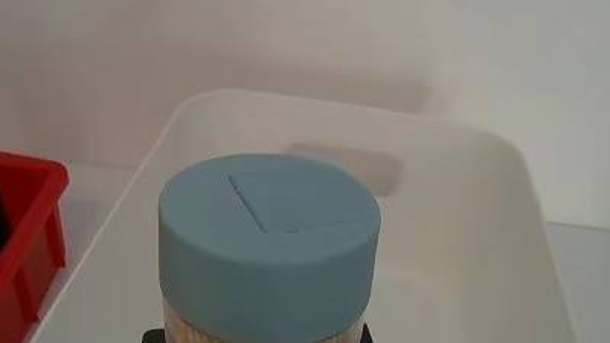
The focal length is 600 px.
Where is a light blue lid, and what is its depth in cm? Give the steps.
Location: (269, 237)
Endpoints: (159, 250), (374, 250)
Apparent size = 374 - 159 = 215 px
True size ≈ 4.1 cm
Distance from the camera = focal length * true size / apparent size = 600 * 4.1 / 215 = 11.4 cm
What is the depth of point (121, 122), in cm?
46.7
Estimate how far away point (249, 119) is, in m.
0.368
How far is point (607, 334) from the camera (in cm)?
36.8
